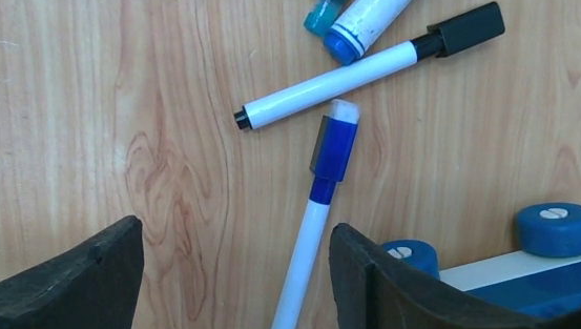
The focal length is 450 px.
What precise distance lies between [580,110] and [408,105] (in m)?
0.07

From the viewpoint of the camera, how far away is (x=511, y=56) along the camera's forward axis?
187 millimetres

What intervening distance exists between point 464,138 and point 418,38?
47 mm

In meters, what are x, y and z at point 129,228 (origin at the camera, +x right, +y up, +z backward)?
(-0.049, -0.020, -0.134)

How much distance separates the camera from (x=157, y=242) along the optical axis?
18.1cm

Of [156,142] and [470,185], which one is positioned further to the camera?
[470,185]

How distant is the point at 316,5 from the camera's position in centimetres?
16.7

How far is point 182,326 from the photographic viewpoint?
19.0cm

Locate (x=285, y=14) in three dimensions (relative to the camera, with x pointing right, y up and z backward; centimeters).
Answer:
(-0.2, 5.7, -17.2)

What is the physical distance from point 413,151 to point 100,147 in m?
0.13

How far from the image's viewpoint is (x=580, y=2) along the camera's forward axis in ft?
0.61

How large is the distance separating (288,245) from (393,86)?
77 mm

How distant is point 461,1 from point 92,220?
0.17m

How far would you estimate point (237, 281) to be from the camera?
0.620 feet

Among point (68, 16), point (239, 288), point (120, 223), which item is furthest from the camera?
point (239, 288)

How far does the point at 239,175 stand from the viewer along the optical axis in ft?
0.59

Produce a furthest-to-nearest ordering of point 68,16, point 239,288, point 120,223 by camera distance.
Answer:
point 239,288
point 68,16
point 120,223

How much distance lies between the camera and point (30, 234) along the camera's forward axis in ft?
0.57

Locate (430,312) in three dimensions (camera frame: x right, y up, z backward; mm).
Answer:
(23, -24, -74)

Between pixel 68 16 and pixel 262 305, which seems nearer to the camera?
pixel 68 16

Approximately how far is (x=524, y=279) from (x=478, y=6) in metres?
0.10

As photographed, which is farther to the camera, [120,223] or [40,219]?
[40,219]

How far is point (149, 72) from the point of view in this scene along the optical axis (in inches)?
6.65
